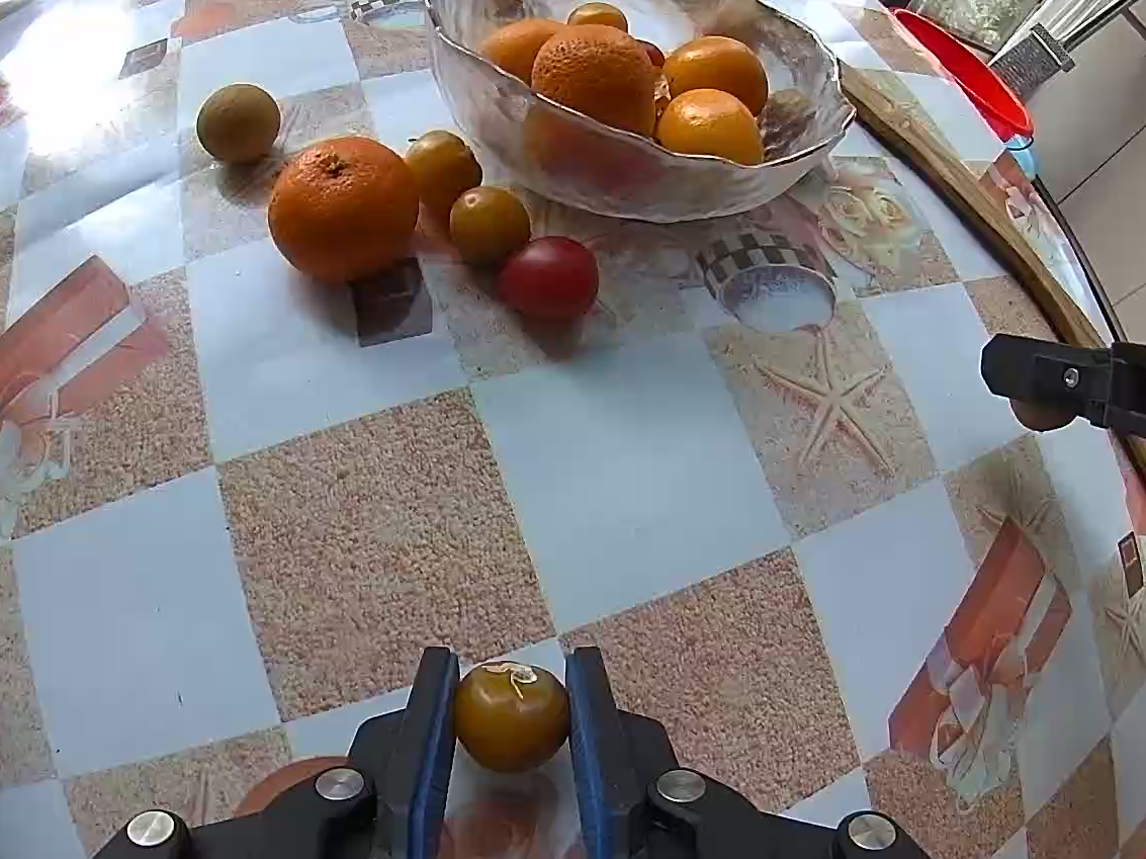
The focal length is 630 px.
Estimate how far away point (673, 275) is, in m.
0.166
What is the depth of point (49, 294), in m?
0.144
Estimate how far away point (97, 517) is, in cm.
13.2
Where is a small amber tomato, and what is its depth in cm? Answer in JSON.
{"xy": [513, 717], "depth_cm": 10.3}
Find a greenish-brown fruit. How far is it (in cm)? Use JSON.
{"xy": [240, 123], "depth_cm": 14.5}
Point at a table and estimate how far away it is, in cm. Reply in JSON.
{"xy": [366, 523], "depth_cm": 14.0}
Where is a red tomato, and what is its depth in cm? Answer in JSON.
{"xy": [550, 277], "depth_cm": 14.2}
